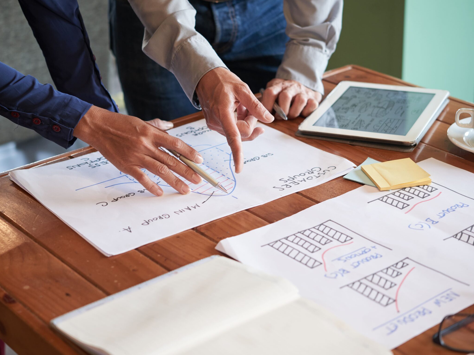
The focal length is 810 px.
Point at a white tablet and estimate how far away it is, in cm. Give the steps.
Pixel: (375, 112)
Opposite edges: (299, 125), (445, 104)
Apparent size = √((445 - 299)² + (125 - 104)²) = 148 px
Physical size ≈ 26.7 cm
Distance from the camera = focal length · physical size / apparent size = 810 · 26.7 / 148 = 146.1 cm
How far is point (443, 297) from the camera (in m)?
1.01
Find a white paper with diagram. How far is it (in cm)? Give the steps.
Pixel: (174, 213)
Opposite edges: (39, 201), (351, 163)
Apparent size = √((351 - 39)² + (201 - 163)²) = 314 px
Physical size ≈ 49.1 cm
Distance from the camera = focal length · physical size / apparent size = 810 · 49.1 / 314 = 126.7 cm
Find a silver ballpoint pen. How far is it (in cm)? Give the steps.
Pixel: (198, 170)
Opposite edges: (168, 149), (228, 192)
Apparent size = √((228 - 168)² + (192 - 149)²) = 74 px
Physical size ≈ 11.6 cm
Distance from the camera = focal length · physical size / apparent size = 810 · 11.6 / 74 = 127.0 cm
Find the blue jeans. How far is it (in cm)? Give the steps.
Pixel: (222, 29)
Opposite edges: (118, 72), (284, 24)
Apparent size = √((284 - 118)² + (72 - 24)²) = 173 px
Physical size ≈ 38.1 cm
Distance from the camera = focal length · physical size / apparent size = 810 · 38.1 / 173 = 178.4 cm
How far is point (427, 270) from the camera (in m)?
1.05
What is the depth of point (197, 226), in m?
1.17
